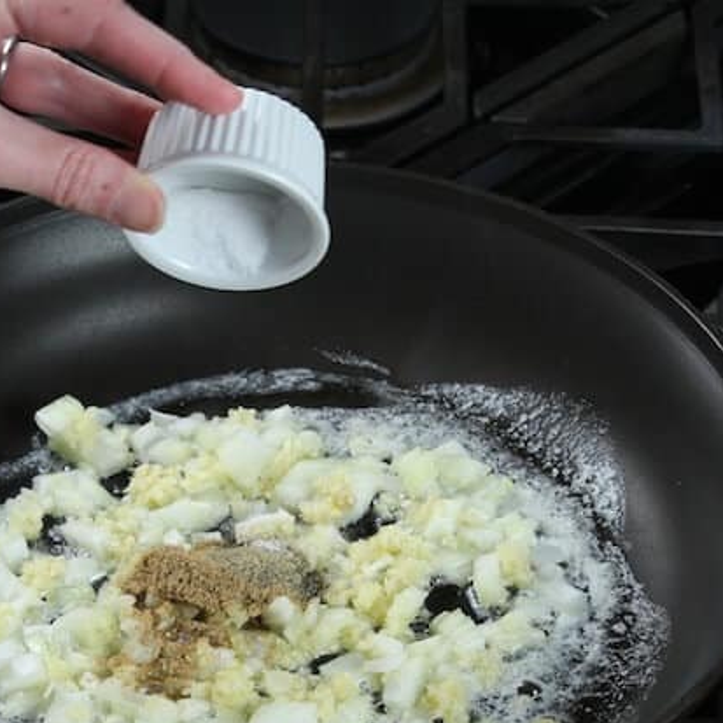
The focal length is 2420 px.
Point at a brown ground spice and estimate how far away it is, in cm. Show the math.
Pixel: (205, 601)
Edge pixels: (137, 667), (294, 550)
Apparent span = √((294 - 137)² + (667 - 550)²) = 196 px
True span ≈ 6.3 cm
Distance from the camera = focal length × true span / apparent span = 2420 × 6.3 / 196 = 77.8 cm
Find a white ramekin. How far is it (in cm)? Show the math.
Pixel: (237, 175)
Edge pixels: (221, 116), (258, 289)
Apparent span = √((258 - 221)² + (289 - 116)²) = 177 px
True span ≈ 5.5 cm
Distance from the camera = focal length × true span / apparent span = 2420 × 5.5 / 177 = 75.2 cm
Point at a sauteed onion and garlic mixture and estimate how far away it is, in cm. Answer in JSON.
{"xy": [272, 611], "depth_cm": 77.3}
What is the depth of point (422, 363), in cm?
87.6
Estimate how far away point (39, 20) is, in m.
0.78
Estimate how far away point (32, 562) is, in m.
0.80
